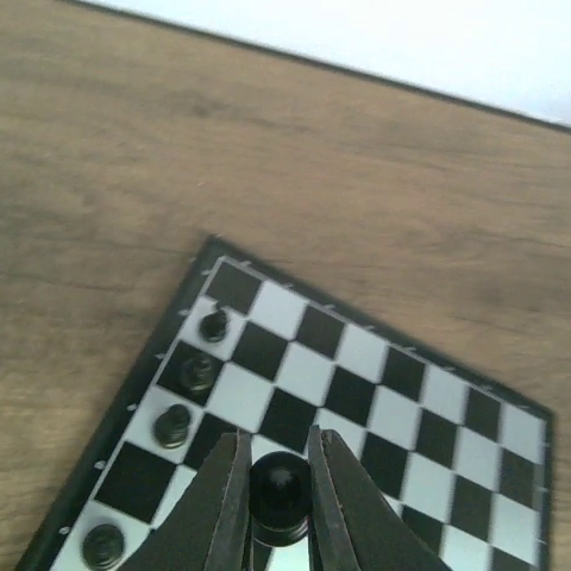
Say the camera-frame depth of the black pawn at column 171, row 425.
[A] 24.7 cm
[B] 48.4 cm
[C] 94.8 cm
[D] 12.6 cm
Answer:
A
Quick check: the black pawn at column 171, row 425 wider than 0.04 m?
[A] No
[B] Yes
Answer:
A
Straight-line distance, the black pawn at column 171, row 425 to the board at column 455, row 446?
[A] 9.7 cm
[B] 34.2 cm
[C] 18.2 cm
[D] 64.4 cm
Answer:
C
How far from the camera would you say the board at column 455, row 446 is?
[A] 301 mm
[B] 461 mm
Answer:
A
